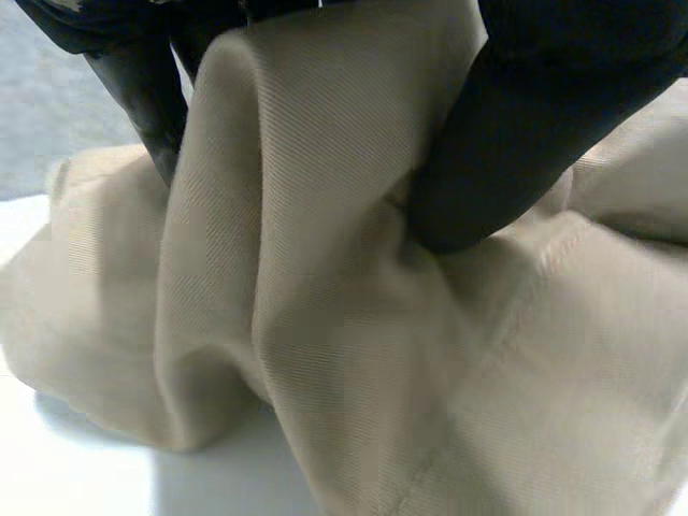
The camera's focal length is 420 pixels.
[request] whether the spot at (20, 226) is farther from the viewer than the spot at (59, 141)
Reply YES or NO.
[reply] NO
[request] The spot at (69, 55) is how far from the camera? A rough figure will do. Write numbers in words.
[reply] Fifty-five centimetres
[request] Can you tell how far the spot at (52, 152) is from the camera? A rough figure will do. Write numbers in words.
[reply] Fifty-seven centimetres
